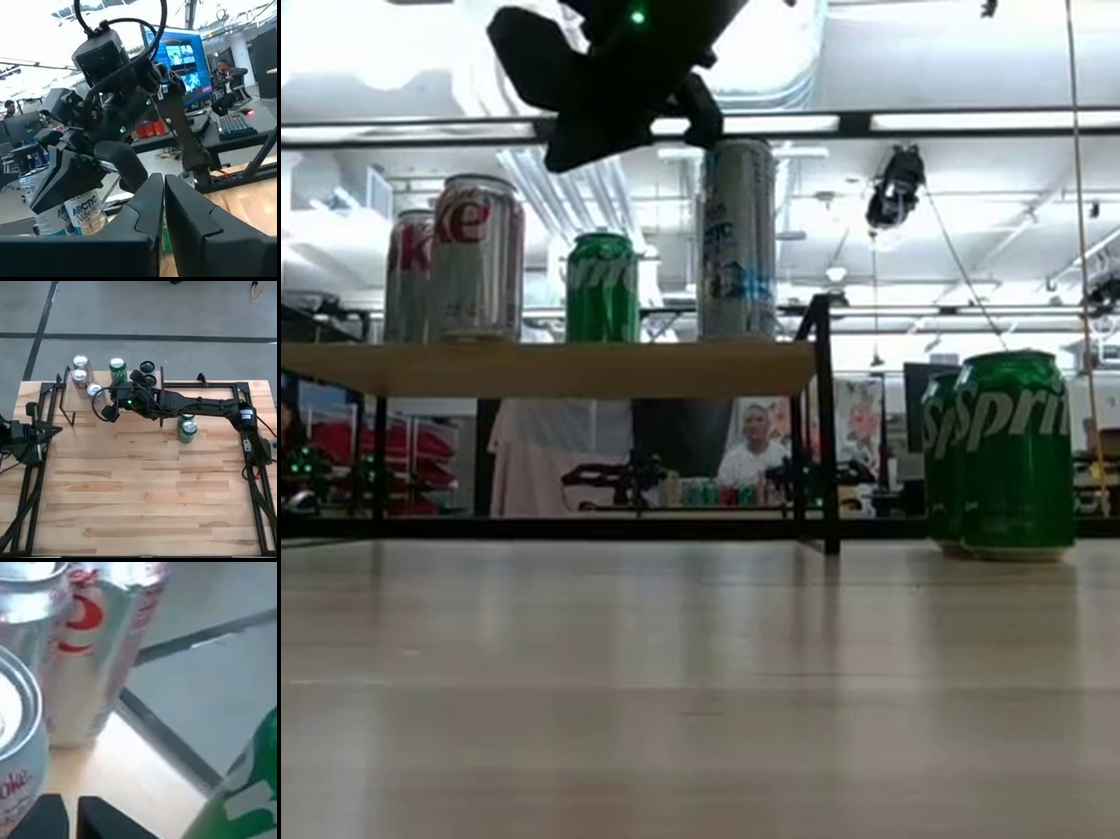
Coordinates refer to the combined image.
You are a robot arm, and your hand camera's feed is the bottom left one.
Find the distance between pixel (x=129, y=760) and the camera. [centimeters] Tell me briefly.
The camera is separated from pixel (x=129, y=760) by 32 cm.
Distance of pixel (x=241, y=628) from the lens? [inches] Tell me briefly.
The range from the camera to pixel (x=241, y=628) is 101 in.
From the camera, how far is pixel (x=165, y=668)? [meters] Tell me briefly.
Measured from the camera, pixel (x=165, y=668) is 2.15 m away.
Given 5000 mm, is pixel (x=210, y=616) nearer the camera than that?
yes
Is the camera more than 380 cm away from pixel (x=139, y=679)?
no
